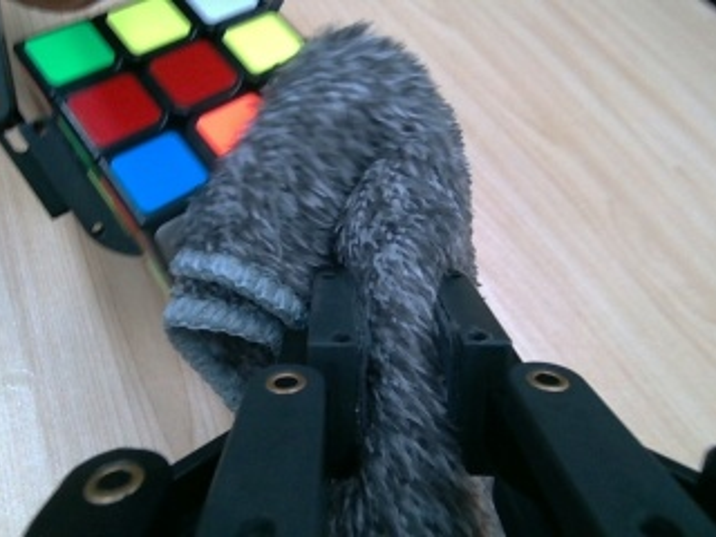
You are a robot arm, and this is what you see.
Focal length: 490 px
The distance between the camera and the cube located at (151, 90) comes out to 0.126 m.
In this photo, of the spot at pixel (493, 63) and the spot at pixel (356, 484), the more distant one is the spot at pixel (493, 63).
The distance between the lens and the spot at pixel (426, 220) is 0.096 m.
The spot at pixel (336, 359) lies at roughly 0.073 m from the camera.
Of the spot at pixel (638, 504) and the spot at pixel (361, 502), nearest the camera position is the spot at pixel (638, 504).
